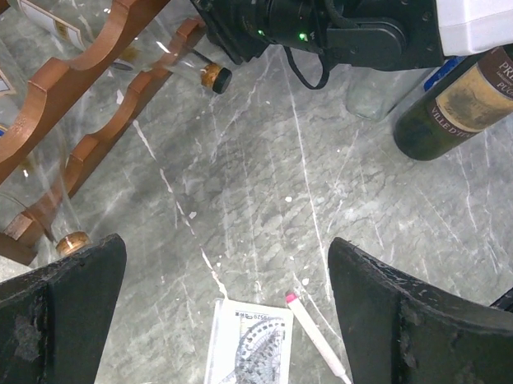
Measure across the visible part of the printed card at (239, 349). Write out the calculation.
Actual size ~ 8.2 cm
Opposite edges: (209, 346), (290, 356)
Apparent size = sqrt((290 - 209)**2 + (356 - 346)**2) = 82 px
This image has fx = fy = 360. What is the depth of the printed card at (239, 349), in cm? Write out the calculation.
Depth = focal length * actual size / apparent size = 360 * 8.2 / 82 = 36.0 cm
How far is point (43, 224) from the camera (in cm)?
31.0
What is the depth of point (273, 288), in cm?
37.6
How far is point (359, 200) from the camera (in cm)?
43.1
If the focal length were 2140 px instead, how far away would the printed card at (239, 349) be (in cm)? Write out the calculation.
Depth = focal length * actual size / apparent size = 2140 * 8.2 / 82 = 214.0 cm
